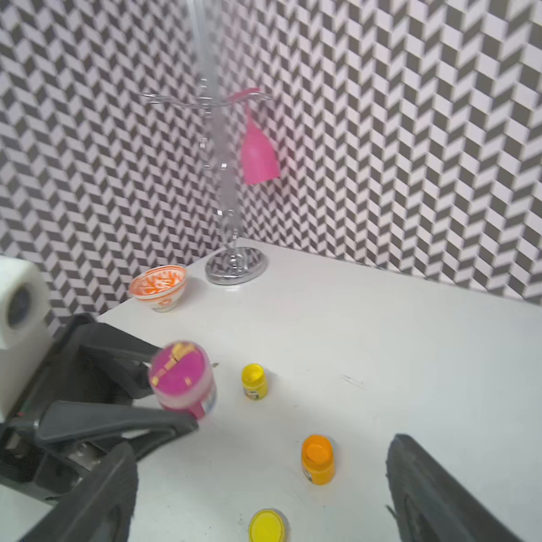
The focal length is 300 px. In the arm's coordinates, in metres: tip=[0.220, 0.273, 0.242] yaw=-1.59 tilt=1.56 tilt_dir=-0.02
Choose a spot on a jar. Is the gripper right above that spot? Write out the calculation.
Jar: pixel (183, 378)
Going straight down, the gripper lands: below the picture
Offset right in the picture ≈ -0.036 m
Offset up in the picture ≈ 0.061 m
Picture right, in the arm's axes = (cos(yaw), sin(yaw)) = (cos(-1.59), sin(-1.59)) = (-0.019, -1.000)
Picture up, in the arm's axes = (-sin(yaw), cos(yaw)) = (1.000, -0.019)
Move = offset right × picture right + offset up × picture up = -0.036 × (-0.019, -1.000) + 0.061 × (1.000, -0.019) = (0.062, 0.035) m
New position = tip + move = (0.220, 0.273) + (0.062, 0.035) = (0.282, 0.308) m
Distance to move = √(0.062² + 0.035²) = 0.071 m
Lined up (within 0.02 m)? 0.071 ≥ 0.02, so no
